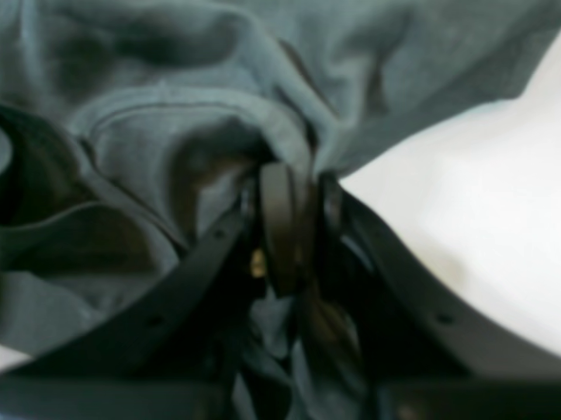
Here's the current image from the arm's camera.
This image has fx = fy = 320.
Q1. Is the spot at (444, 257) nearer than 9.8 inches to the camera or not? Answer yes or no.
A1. yes

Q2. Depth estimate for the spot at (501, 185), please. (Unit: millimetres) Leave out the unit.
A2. 97

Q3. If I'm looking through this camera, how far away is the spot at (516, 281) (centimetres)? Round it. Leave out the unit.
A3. 10

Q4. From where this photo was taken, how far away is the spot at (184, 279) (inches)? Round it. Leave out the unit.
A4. 3

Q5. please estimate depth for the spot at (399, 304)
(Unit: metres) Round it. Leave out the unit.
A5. 0.06

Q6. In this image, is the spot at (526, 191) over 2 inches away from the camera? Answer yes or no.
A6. yes

